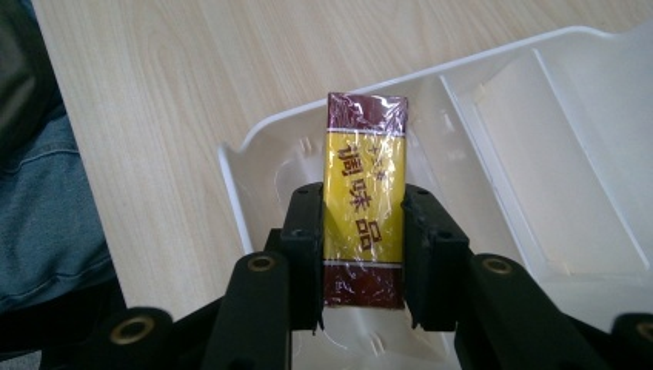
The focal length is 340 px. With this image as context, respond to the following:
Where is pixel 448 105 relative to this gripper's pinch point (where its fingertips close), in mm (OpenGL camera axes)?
(66, 54, -90)

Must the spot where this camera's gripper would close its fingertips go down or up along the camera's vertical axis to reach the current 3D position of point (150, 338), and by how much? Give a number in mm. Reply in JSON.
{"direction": "down", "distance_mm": 18}

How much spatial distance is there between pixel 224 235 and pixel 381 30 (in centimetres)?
18.2

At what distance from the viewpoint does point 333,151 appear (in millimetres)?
96

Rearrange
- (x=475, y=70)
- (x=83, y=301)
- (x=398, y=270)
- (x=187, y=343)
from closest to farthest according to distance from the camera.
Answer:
(x=187, y=343), (x=398, y=270), (x=475, y=70), (x=83, y=301)

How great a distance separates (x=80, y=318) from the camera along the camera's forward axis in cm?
35.6

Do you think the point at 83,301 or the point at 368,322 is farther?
the point at 83,301

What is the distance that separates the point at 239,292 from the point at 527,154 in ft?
0.684

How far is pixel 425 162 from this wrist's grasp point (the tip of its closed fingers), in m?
0.128

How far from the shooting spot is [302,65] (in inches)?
9.27

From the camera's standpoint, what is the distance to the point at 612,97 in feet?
0.674

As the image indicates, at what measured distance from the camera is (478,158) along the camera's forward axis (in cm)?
21.1

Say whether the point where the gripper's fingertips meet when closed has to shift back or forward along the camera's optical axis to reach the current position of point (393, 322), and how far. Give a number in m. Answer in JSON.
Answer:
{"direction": "forward", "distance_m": 0.088}

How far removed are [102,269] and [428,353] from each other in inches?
11.89

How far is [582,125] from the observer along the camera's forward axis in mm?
227

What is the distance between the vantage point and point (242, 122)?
225 mm

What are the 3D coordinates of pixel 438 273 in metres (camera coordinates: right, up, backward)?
(0.025, -0.019, -0.073)

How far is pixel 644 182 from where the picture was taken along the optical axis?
203 mm

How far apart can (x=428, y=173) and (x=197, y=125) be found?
15.7 centimetres

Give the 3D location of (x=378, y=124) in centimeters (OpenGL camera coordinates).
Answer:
(1.5, 1.8, -9.7)

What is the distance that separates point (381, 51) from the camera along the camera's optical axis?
0.791ft

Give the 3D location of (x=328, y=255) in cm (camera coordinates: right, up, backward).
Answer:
(0.1, -1.9, -9.2)

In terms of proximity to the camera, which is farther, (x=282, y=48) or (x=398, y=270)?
(x=282, y=48)

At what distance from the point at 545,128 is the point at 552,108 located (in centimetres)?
1.3

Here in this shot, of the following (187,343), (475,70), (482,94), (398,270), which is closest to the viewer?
(187,343)

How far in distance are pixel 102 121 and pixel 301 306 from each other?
0.698 feet

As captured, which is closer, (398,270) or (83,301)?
(398,270)
